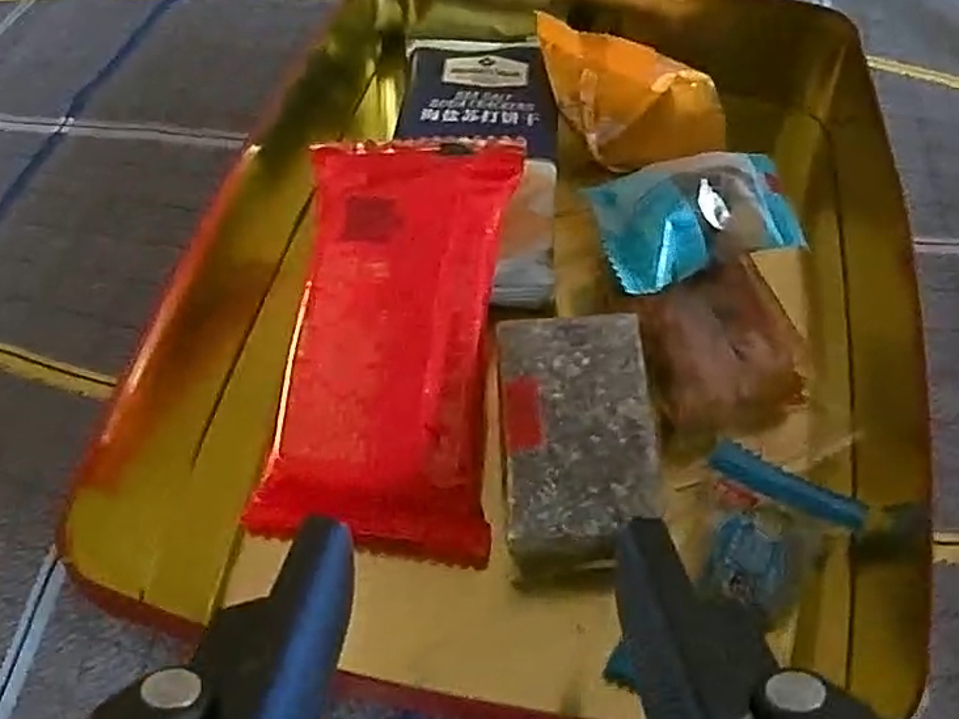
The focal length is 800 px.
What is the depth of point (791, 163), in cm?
27.4
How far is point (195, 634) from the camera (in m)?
0.140
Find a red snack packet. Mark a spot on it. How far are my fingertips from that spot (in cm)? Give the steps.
Where the fingertips would meet: at (479, 529), depth ≈ 13.1 cm
Red snack packet: at (381, 448), depth ≈ 19.4 cm
Ahead = object depth − fingertip depth = 19.4 − 13.1 = 6.3 cm
Right of the fingertips ≈ -2.4 cm
Down from the fingertips ≈ -0.4 cm
Straight-line distance = √(ahead² + right² + down²) = √(6.3² + (-2.4)² + (-0.4)²) = 6.8 cm
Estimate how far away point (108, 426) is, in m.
0.164
